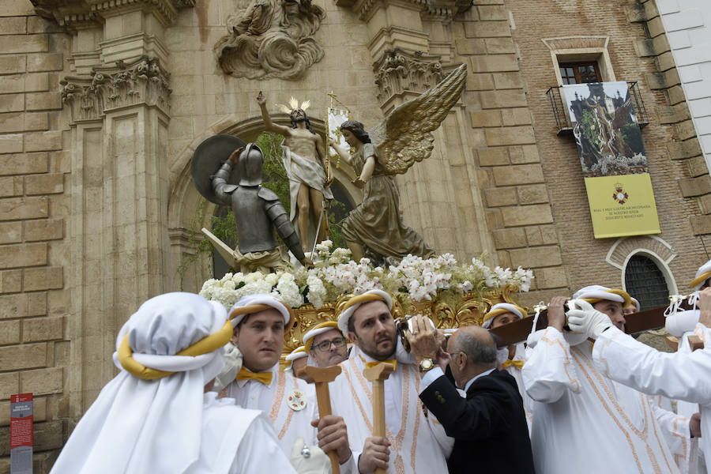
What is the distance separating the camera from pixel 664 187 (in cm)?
1502

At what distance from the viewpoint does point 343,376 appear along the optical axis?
12.7ft

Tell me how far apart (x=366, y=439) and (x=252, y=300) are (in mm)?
1064

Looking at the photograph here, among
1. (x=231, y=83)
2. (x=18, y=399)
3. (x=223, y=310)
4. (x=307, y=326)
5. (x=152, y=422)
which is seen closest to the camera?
(x=152, y=422)

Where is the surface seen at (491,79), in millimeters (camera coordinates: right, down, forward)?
(3375, -3903, 14641)

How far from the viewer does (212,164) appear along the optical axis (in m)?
8.81

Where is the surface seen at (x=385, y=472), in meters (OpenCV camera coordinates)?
(0.16, 1.22, 3.06)

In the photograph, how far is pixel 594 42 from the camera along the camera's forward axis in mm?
15992

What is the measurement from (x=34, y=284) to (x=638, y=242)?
44.9 feet

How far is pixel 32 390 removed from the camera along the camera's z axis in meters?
11.4

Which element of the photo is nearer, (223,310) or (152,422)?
(152,422)

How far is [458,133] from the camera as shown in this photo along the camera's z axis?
13.8 metres

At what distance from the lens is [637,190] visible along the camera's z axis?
14.7 metres

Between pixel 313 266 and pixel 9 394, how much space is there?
7009 mm

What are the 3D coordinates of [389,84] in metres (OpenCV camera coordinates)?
(0.78, -3.46, 13.44)

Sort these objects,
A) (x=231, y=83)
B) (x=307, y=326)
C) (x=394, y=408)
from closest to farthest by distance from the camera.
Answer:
(x=394, y=408) < (x=307, y=326) < (x=231, y=83)

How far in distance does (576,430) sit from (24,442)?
9999mm

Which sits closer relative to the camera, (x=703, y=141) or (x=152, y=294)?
(x=152, y=294)

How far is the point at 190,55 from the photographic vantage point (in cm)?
1359

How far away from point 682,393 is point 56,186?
501 inches

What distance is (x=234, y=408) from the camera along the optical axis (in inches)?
86.6

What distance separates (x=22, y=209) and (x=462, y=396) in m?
11.7

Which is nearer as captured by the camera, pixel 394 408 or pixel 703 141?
pixel 394 408
